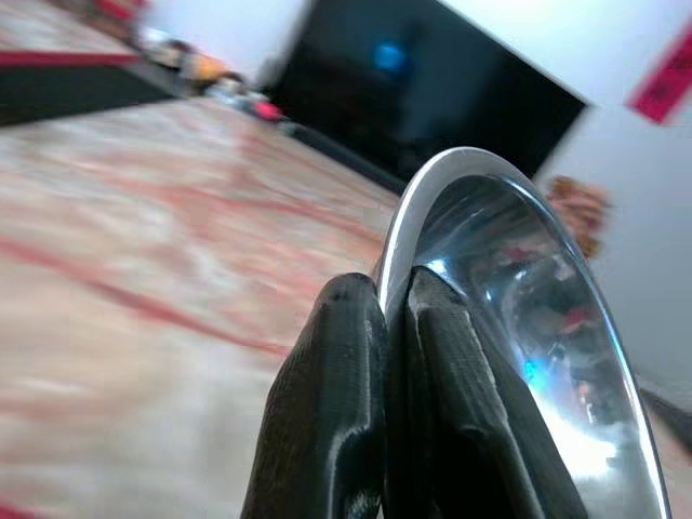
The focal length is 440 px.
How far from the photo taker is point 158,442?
8.70 inches

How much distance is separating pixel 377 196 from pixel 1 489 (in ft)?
2.556

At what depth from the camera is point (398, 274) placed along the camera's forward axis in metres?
0.088

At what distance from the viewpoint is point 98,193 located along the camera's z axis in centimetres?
38.7

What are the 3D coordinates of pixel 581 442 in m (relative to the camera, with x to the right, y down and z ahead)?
(0.099, 0.078, 0.186)

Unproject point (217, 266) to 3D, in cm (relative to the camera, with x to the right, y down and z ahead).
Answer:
(-11.6, 0.5, 38.4)

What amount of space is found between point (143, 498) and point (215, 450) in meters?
0.044

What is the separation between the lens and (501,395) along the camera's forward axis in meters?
0.060

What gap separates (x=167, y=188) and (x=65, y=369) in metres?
0.270

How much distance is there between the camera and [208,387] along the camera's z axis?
0.267m

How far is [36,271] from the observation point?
0.276 m

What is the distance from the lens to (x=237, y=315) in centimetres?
34.1

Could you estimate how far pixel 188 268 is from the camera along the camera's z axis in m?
0.360

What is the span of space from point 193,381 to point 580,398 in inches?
8.27

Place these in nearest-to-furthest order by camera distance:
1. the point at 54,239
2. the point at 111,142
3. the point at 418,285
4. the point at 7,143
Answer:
the point at 418,285
the point at 54,239
the point at 7,143
the point at 111,142

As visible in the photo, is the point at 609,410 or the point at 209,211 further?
the point at 209,211

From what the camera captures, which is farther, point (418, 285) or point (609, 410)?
point (609, 410)

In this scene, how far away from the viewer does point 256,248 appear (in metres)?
0.452

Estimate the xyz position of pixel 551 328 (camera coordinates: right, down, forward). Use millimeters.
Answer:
(91, 30, 197)

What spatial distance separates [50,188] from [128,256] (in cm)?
9.6

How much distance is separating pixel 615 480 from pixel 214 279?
30.0 cm

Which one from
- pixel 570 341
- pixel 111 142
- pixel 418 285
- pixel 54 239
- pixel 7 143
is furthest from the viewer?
pixel 111 142

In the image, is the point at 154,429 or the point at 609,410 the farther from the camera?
the point at 154,429
